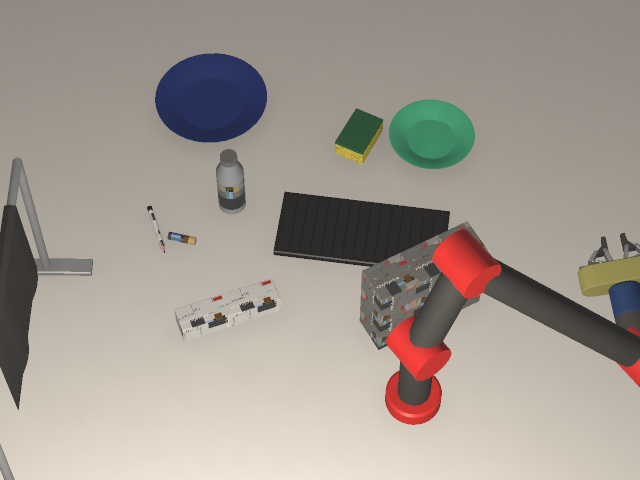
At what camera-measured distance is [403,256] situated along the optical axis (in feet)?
8.552

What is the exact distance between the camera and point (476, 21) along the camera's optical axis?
121.74 inches

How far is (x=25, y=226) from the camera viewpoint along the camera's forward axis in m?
2.837

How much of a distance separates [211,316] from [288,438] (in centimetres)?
25.1

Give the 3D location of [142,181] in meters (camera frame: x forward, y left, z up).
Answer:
(2.890, 0.324, 0.107)

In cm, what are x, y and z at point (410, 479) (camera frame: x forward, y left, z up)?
(257.8, -14.7, -39.0)

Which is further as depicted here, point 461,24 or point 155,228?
point 461,24

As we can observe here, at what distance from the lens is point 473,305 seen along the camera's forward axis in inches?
108.33

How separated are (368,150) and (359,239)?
0.195m

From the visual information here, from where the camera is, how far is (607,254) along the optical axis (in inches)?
104.59

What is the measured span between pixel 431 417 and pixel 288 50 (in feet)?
2.702

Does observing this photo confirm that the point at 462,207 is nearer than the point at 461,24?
Yes

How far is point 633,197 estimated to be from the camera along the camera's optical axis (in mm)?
2872

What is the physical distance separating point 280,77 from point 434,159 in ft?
1.134

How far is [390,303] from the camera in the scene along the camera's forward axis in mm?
2584

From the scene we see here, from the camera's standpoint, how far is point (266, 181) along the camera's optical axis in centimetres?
289.0

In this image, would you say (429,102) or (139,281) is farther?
(429,102)

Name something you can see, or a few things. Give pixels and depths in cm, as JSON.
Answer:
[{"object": "bottle", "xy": [230, 183], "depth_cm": 276.8}, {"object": "sponge", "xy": [359, 136], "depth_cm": 289.8}]
